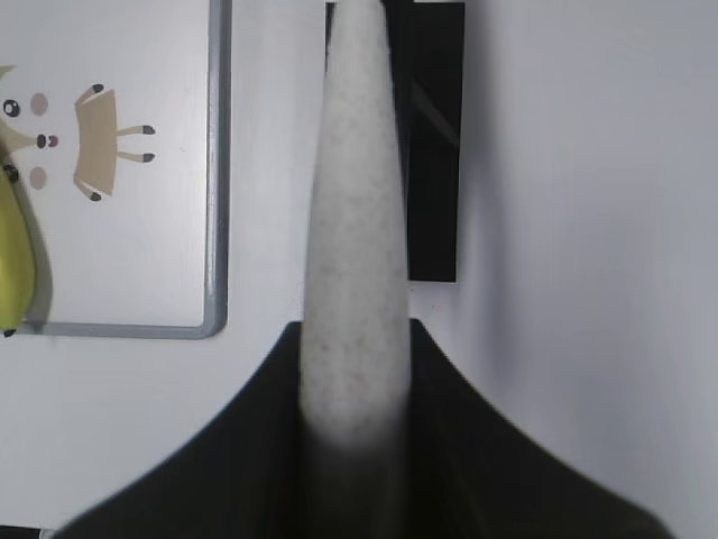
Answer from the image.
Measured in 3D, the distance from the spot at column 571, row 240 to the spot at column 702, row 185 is 7.5 cm.
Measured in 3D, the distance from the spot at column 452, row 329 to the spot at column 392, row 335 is 23.7 cm.
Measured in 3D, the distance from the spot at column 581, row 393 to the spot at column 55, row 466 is 31.3 cm.
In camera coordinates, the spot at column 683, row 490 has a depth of 30.9 cm.
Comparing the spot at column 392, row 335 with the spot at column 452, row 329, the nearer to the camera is the spot at column 392, row 335.
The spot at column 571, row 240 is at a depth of 30.9 cm.
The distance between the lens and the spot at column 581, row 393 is 31.1 cm.
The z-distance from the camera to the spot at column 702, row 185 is 30.3 cm.
